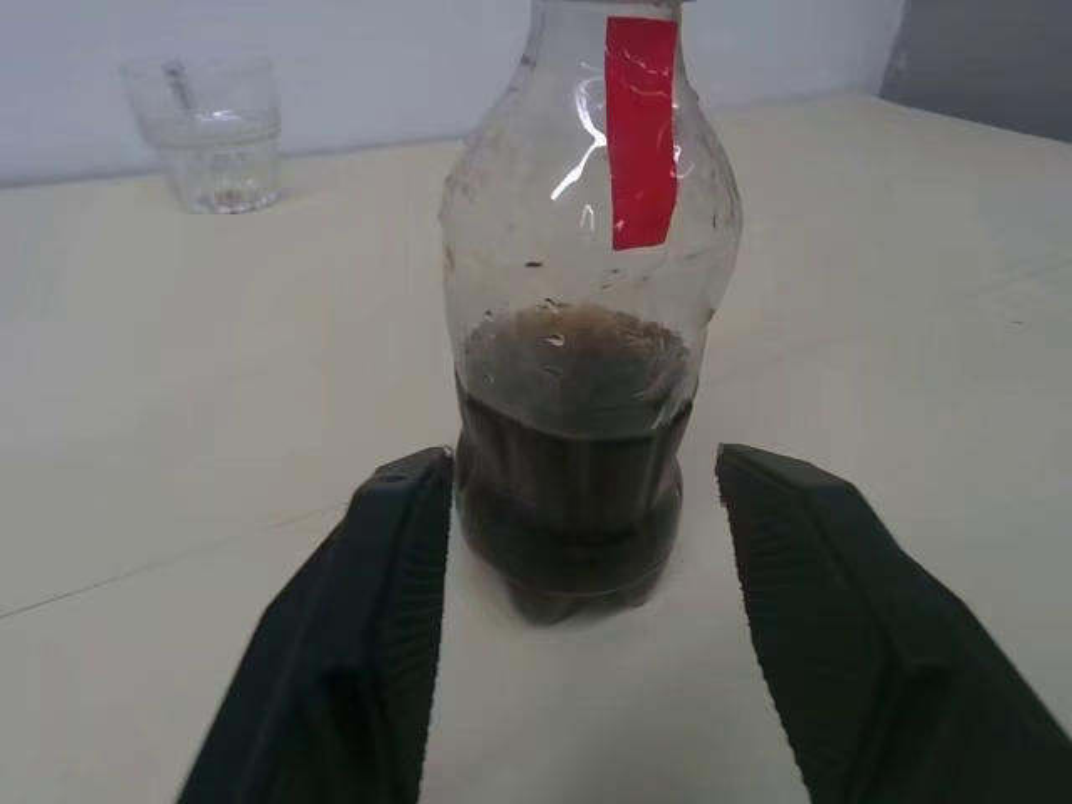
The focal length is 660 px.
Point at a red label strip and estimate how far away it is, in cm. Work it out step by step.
Pixel: (642, 46)
Edge pixels: (608, 133), (673, 134)
Apparent span = √((673 - 608)² + (134 - 133)²) = 65 px
Actual span ≈ 1.1 cm
Distance from the camera = focal length × actual span / apparent span = 660 × 1.1 / 65 = 11.2 cm
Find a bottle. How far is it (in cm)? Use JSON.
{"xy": [590, 216], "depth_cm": 11.7}
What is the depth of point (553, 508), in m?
0.157
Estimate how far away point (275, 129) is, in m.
0.412
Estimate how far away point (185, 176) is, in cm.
38.8
